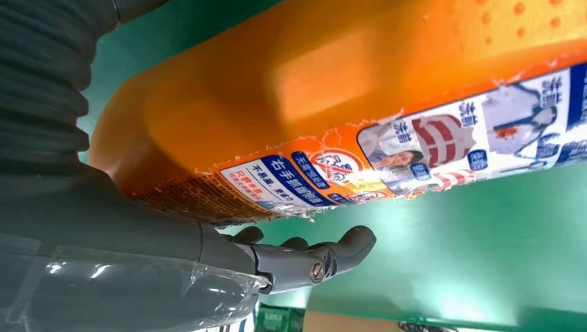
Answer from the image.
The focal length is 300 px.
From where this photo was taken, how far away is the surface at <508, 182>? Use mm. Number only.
201

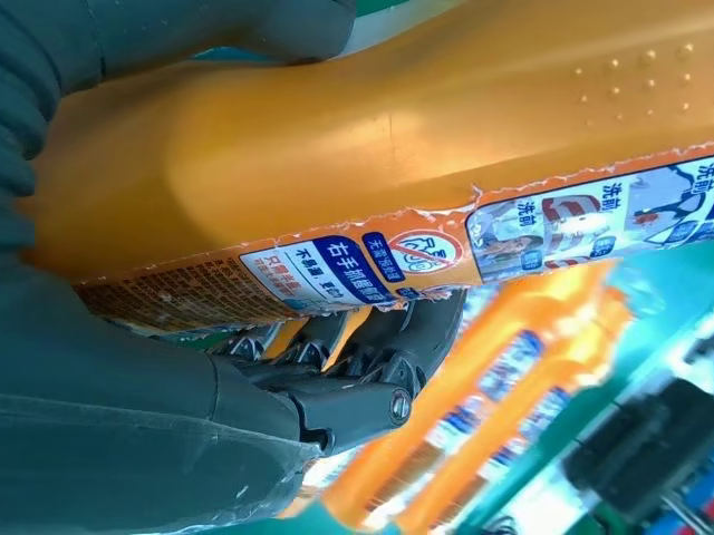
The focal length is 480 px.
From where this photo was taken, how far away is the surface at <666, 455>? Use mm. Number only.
801

